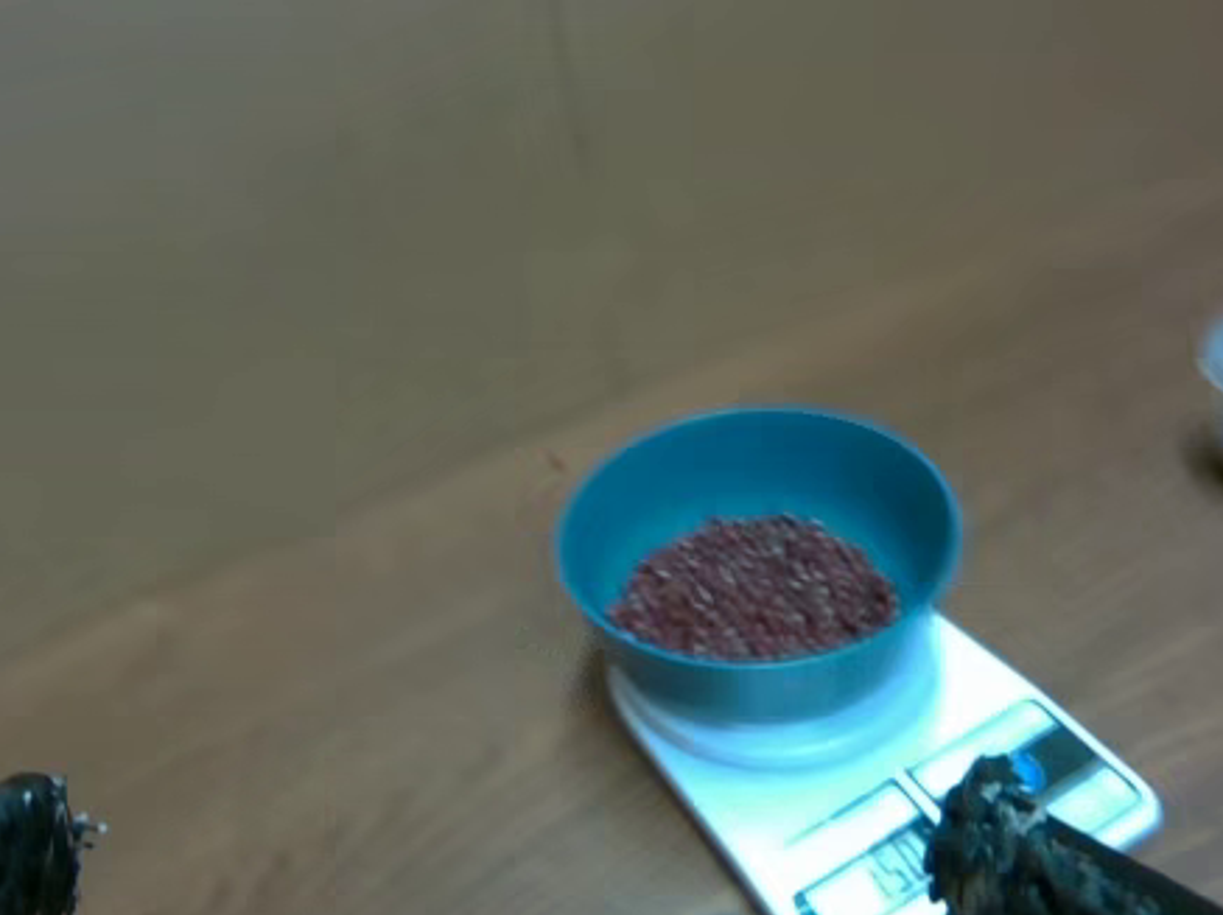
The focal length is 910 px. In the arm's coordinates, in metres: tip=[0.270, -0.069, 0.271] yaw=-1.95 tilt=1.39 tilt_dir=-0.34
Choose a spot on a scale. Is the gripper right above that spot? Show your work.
Scale: pixel (810, 796)
Spot straight below the gripper: below the image
Gap right in the image: about 0.069 m
Gap up in the image: about 0.171 m
Image right, in the arm's axes = (cos(yaw), sin(yaw)) = (cos(-1.95), sin(-1.95)) = (-0.370, -0.929)
Image up, in the arm's axes = (-sin(yaw), cos(yaw)) = (0.929, -0.370)
Move = gap right * image right + gap up * image up = 0.069 * (-0.370, -0.929) + 0.171 * (0.929, -0.370) = (0.133, -0.127) m
Goal = tip + move = (0.270, -0.069) + (0.133, -0.127) = (0.403, -0.196) m
Length of the move = sqrt(0.133^2 + (-0.127)^2) = 0.184 m
Lined up (within 0.02 m)? 0.184 >= 0.02, so no
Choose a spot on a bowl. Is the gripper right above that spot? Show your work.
Bowl: pixel (773, 460)
Spot straight below the gripper: below the image
Gap right in the image: about 0.090 m
Gap up in the image: about 0.324 m
Image right, in the arm's axes = (cos(yaw), sin(yaw)) = (cos(-1.95), sin(-1.95)) = (-0.370, -0.929)
Image up, in the arm's axes = (-sin(yaw), cos(yaw)) = (0.929, -0.370)
Move = gap right * image right + gap up * image up = 0.090 * (-0.370, -0.929) + 0.324 * (0.929, -0.370) = (0.268, -0.203) m
Goal = tip + move = (0.270, -0.069) + (0.268, -0.203) = (0.538, -0.272) m
Length of the move = sqrt(0.268^2 + (-0.203)^2) = 0.336 m
Lined up (within 0.02 m)? 0.336 >= 0.02, so no
